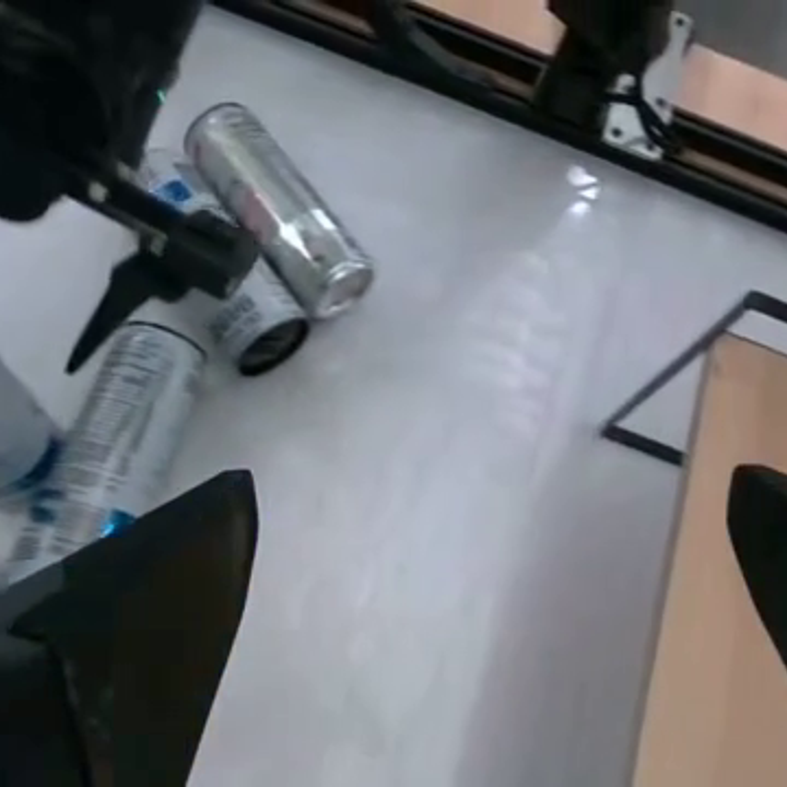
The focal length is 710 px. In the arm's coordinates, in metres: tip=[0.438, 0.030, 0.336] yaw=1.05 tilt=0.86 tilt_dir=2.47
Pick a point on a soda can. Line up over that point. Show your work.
Soda can: pixel (265, 193)
Going straight down, the gripper lands at: (344, 698)
Gap right in the image ≈ -0.074 m
Gap up in the image ≈ 0.293 m
Image right, in the arm's axes = (cos(yaw), sin(yaw)) = (cos(1.05), sin(1.05)) = (0.498, 0.867)
Image up, in the arm's axes = (-sin(yaw), cos(yaw)) = (-0.867, 0.498)
Move = gap right * image right + gap up * image up = -0.074 * (0.498, 0.867) + 0.293 * (-0.867, 0.498) = (-0.291, 0.082) m
Target = tip + move = (0.438, 0.030) + (-0.291, 0.082) = (0.147, 0.112) m
Distance to move = sqrt((-0.291)^2 + 0.082^2) = 0.302 m
Lined up before the move (within 0.02 m)? 0.302 >= 0.02, so no
